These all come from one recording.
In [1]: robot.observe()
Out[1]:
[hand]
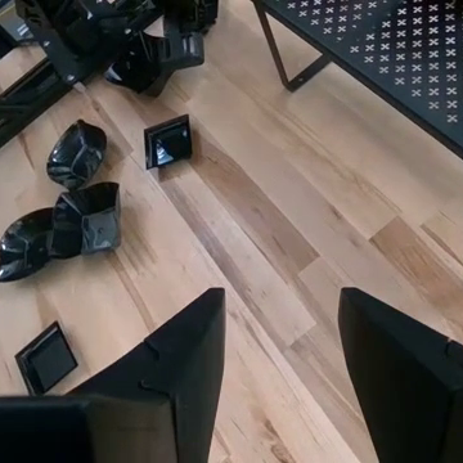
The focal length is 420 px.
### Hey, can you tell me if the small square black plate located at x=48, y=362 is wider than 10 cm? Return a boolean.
false

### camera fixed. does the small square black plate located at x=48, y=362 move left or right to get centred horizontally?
right

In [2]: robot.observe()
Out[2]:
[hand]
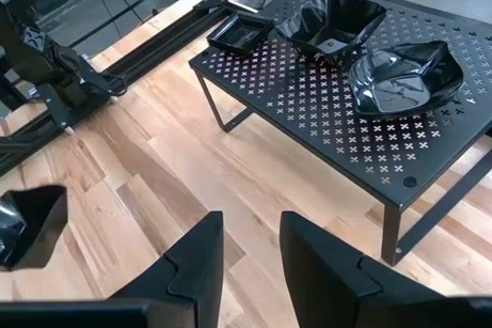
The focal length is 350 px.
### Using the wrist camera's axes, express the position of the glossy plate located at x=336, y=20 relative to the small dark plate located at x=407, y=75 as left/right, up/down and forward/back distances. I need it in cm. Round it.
left 3 cm, up 9 cm and forward 11 cm

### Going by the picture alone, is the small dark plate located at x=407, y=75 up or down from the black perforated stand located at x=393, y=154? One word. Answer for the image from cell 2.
up

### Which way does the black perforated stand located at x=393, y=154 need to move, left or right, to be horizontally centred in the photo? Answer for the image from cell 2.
left

